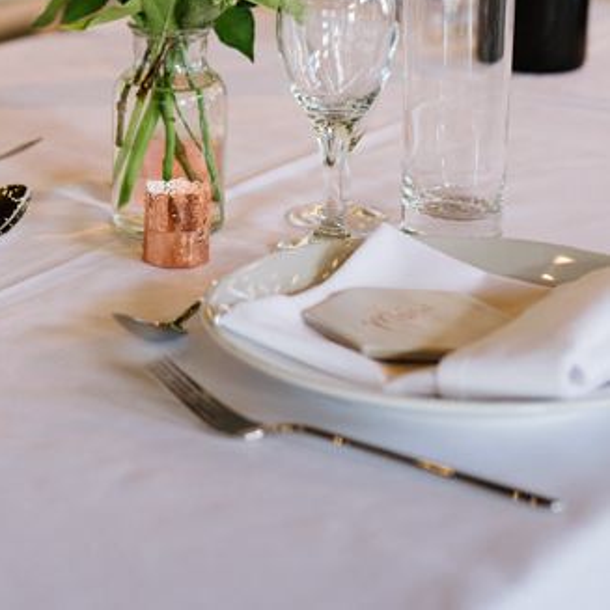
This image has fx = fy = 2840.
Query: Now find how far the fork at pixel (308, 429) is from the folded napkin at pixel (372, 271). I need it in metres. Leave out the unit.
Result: 0.17
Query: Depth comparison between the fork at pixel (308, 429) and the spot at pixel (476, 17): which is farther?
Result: spot at pixel (476, 17)
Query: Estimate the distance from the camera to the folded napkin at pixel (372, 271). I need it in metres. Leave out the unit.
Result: 1.48
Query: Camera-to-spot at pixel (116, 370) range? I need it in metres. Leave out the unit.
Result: 1.44
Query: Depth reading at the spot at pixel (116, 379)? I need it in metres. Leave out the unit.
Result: 1.43
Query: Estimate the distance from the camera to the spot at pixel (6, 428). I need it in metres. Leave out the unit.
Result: 1.38
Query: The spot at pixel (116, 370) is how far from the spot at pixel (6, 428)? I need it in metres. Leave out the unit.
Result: 0.09
